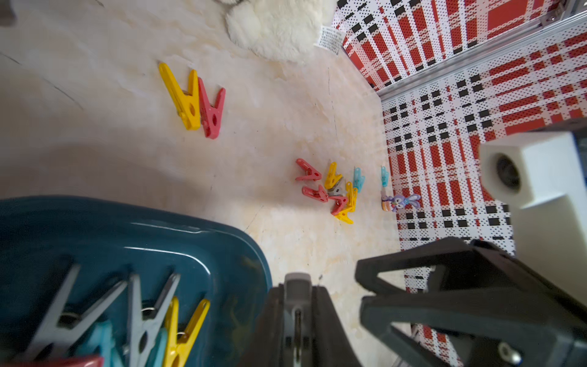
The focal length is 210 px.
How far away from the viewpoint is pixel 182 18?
0.677 feet

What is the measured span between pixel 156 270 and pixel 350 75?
0.57 m

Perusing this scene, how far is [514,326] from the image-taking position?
8.9 centimetres

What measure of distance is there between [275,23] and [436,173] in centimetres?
64.5

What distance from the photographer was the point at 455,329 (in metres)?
0.10

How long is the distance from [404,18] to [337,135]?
37.5cm

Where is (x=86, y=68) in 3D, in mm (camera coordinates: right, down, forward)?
(-148, -75, 145)

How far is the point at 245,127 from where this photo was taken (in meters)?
0.25

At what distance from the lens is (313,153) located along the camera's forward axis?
35.1 cm

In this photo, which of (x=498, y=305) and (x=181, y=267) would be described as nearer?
(x=498, y=305)

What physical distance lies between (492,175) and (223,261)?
19.3 centimetres

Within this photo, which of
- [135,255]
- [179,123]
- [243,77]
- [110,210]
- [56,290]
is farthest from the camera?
[243,77]

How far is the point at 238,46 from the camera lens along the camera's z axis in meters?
0.26

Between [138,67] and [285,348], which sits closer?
[285,348]

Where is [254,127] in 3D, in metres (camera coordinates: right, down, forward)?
(-0.052, -0.062, 0.257)

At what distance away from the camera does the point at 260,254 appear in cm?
15.2

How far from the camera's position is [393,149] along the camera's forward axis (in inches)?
29.39

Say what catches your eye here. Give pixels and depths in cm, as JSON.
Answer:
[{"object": "grey clothespin", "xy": [337, 189], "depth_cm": 37.6}]
